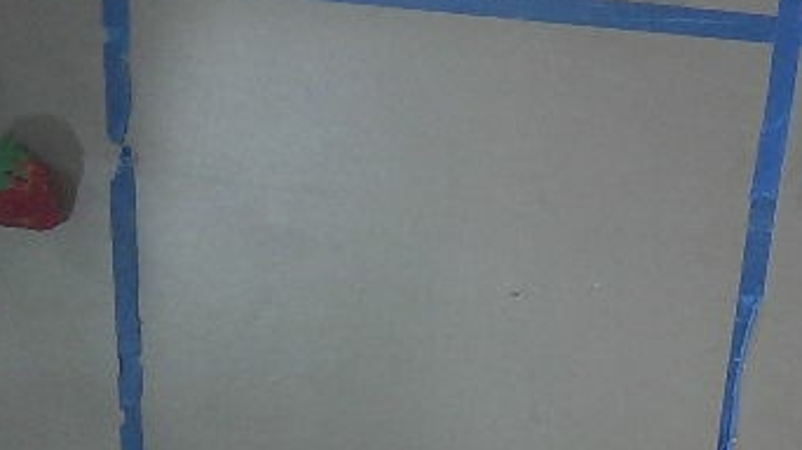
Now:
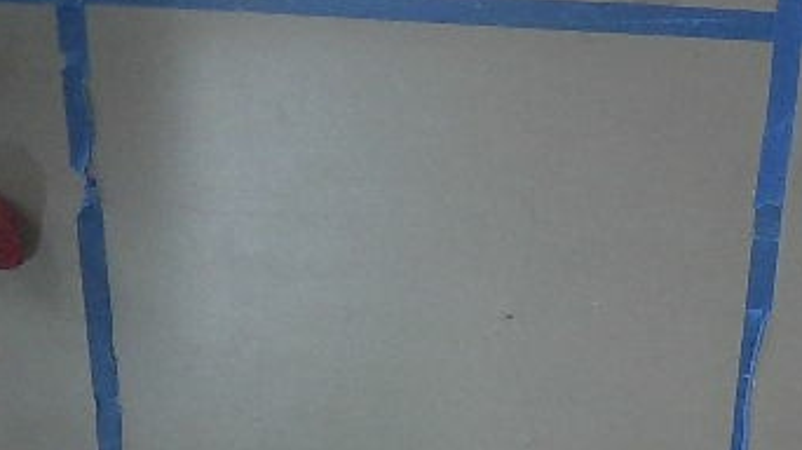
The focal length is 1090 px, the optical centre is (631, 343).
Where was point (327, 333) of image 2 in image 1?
[341, 304]
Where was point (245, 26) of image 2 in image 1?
[278, 10]
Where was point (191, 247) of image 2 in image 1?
[217, 216]
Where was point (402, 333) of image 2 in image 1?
[412, 306]
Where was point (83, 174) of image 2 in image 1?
[119, 144]
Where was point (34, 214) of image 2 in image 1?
[71, 179]
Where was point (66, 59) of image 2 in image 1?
[108, 34]
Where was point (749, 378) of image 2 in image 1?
[739, 361]
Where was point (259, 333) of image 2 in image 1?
[277, 301]
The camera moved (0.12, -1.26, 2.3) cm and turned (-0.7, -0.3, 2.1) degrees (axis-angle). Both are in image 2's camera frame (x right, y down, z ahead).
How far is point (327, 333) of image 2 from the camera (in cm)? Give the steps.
Match in image 1: (341, 304)
Lens distortion: small
Corrected for the turn = (341, 304) rotated by (0.7, 0.3, -2.1) degrees = (345, 301)
Parallax in y = 301 − 333 = -32 px
Pixels from centre = 301 − 343 = -42 px
Depth = (focal length × move down − pixels from centre × move ahead) ÷ parallax = (1090 × (-1.26) − (-42) × 2.3) ÷ (-32) = (-1373.4 − (-96.6)) ÷ (-32) = -1276.8 ÷ (-32) = 39.9 cm
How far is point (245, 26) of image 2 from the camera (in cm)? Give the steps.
Match in image 1: (278, 10)
Lens distortion: small
Corrected for the turn = (278, 10) rotated by (0.7, 0.3, -2.1) degrees = (271, 9)
Parallax in x = 271 − 245 = 26 px
Pixels from centre = 271 − 631 = -360 px
Depth = (focal length × move right − pixels from centre × move ahead) ÷ parallax = (1090 × 0.12 − (-360) × 2.3) ÷ 26 = (130.8 − (-828)) ÷ 26 = 958.8 ÷ 26 = 36.9 cm
